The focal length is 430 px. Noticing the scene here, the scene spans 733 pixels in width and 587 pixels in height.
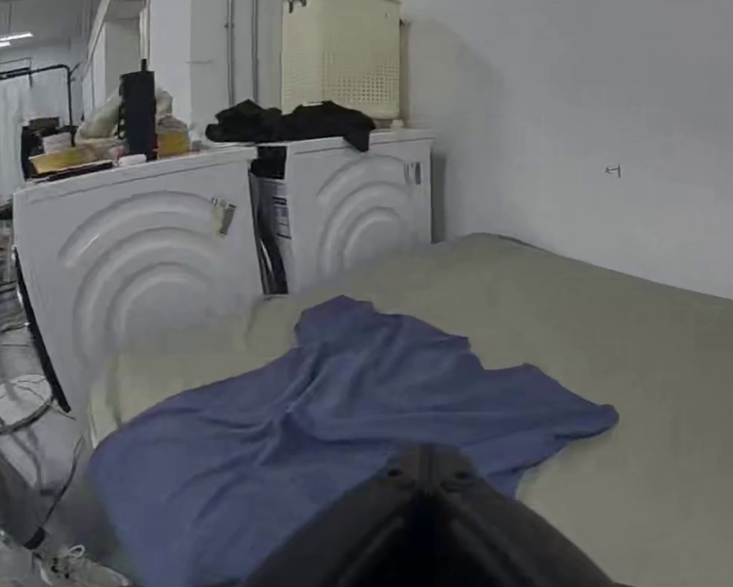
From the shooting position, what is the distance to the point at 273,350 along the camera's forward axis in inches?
30.44

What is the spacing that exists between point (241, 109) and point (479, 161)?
814mm

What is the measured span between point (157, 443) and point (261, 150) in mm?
771

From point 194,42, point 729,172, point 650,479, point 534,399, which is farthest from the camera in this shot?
point 194,42

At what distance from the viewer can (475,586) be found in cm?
6.9

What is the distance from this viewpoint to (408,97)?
1.546 metres

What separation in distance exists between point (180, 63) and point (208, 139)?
2.338 feet

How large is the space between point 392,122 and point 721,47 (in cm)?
110.6

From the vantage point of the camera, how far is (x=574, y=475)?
17.17 inches

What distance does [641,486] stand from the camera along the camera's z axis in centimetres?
39.5

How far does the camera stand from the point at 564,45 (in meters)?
1.016

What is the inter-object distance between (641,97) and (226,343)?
1159 mm

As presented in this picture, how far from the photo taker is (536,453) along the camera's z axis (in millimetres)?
477

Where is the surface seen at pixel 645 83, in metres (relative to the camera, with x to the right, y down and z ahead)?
(0.716, -0.548, 0.876)

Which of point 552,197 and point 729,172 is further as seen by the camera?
point 552,197

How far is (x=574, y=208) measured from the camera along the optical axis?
1.167 metres

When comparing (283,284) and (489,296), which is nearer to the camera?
(489,296)

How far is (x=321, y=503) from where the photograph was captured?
17.05 inches

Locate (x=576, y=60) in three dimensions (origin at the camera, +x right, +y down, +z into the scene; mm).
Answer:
(580, -663, 1008)

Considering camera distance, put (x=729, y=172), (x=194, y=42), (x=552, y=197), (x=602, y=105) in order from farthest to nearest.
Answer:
(x=194, y=42), (x=552, y=197), (x=602, y=105), (x=729, y=172)

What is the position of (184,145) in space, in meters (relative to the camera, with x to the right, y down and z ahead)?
(-0.492, -0.375, 1.047)

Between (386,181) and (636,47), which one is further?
(386,181)

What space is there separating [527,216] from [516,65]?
48.9 centimetres
